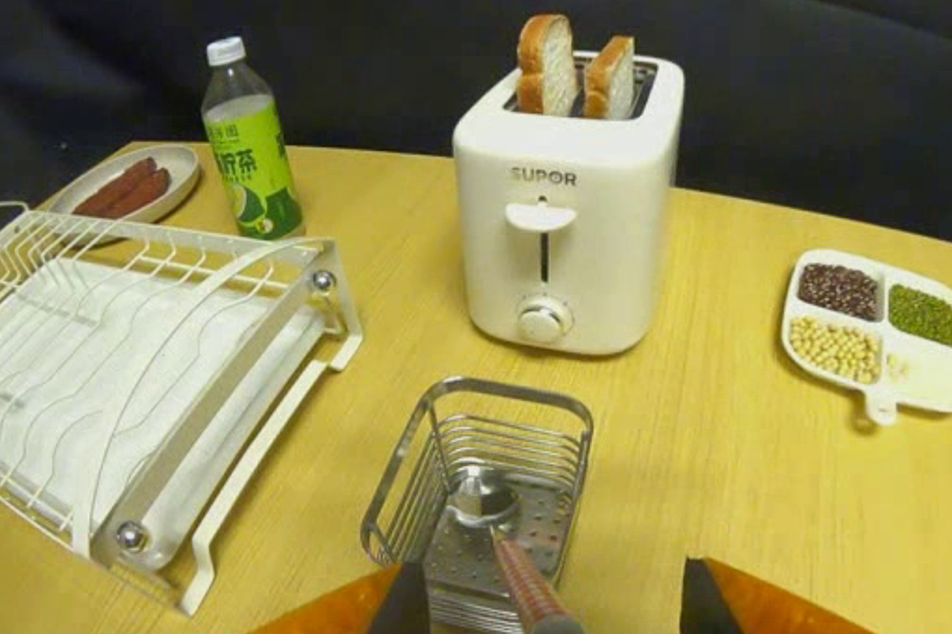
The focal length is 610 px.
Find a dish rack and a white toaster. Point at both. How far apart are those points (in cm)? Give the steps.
Dish rack: at (107, 362), depth ≈ 35.0 cm
White toaster: at (562, 176), depth ≈ 29.4 cm
Difference in the image plane ≈ 34.8 cm
Depth difference = 35.0 - 29.4 = 5.6 cm
Distance = sqrt(difference in the image plane^2 + depth difference^2) = sqrt(34.8^2 + 5.6^2) = 35.2 cm
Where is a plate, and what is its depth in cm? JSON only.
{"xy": [172, 157], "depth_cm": 58.6}
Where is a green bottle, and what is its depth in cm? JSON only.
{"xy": [239, 101], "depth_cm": 37.7}
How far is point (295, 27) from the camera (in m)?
0.568
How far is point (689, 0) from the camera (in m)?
0.512
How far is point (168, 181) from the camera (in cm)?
55.2
